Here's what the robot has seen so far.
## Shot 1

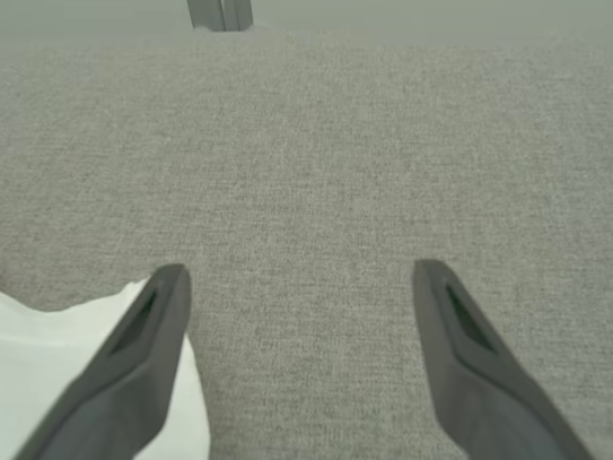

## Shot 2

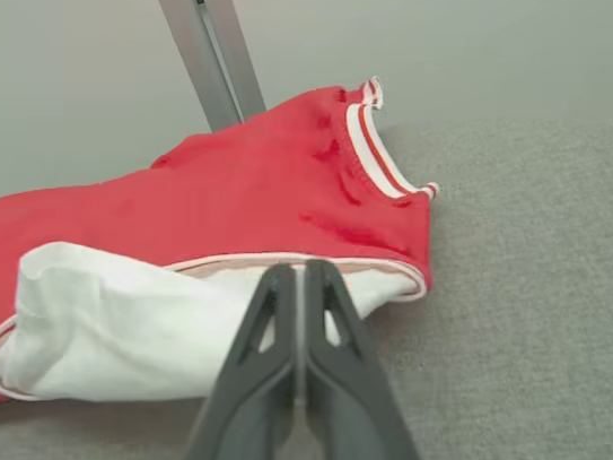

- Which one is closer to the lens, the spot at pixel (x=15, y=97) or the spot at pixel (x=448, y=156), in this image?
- The spot at pixel (x=448, y=156)
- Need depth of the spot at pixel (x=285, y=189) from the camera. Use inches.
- 11.5 in
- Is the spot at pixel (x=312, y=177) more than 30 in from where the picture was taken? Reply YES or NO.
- NO
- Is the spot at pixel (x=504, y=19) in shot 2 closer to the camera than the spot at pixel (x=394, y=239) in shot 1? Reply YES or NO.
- NO
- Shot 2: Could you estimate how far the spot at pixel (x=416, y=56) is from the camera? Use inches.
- 24.3 in
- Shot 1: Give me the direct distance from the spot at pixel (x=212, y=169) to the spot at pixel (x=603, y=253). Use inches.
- 6.0 in
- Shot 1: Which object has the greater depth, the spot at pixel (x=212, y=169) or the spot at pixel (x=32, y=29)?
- The spot at pixel (x=32, y=29)
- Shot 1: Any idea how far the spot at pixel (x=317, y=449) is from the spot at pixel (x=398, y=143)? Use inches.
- 5.5 in
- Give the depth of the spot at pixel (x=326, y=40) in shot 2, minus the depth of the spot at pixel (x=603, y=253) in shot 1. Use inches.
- 16.4 in
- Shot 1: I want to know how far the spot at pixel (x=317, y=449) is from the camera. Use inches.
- 6.0 in
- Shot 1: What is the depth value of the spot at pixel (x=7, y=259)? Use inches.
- 8.1 in
